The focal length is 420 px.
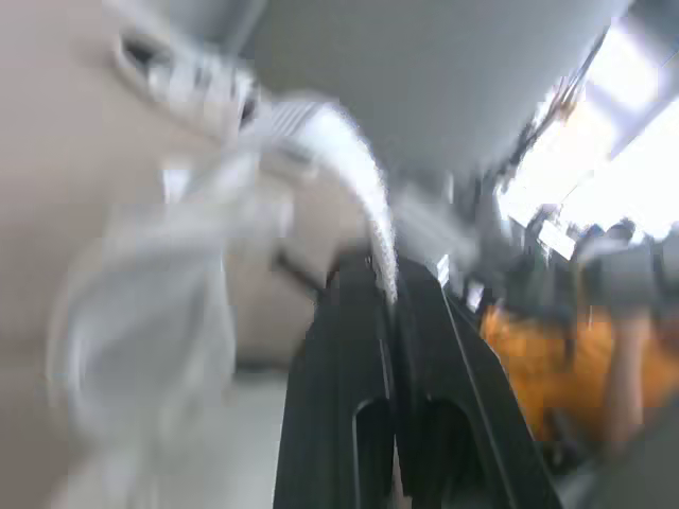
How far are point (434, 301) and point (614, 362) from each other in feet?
3.40

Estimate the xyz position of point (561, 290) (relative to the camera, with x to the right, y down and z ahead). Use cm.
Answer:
(18.9, 3.1, 35.8)

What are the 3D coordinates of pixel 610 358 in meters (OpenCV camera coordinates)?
(0.598, 0.235, 0.921)

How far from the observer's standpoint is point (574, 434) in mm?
909

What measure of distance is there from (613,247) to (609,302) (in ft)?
0.15

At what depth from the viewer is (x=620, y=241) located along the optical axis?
355 millimetres

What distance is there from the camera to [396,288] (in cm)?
7.2

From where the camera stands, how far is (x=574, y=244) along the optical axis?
0.37 meters

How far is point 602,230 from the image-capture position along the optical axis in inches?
14.84

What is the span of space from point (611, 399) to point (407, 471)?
1.03 meters

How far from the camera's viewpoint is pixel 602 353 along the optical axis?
3.044 ft

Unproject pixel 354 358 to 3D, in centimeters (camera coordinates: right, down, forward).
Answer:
(0.2, 1.5, 6.1)

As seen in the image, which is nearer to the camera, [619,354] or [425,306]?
[425,306]

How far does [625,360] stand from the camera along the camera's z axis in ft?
2.92

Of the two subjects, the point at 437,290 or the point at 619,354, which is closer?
the point at 437,290

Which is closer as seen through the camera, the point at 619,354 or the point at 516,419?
the point at 516,419

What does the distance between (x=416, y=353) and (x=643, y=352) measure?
3.507 feet

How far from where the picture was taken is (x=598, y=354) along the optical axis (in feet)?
3.05

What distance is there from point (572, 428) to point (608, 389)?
117 mm

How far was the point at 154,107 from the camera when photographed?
437mm
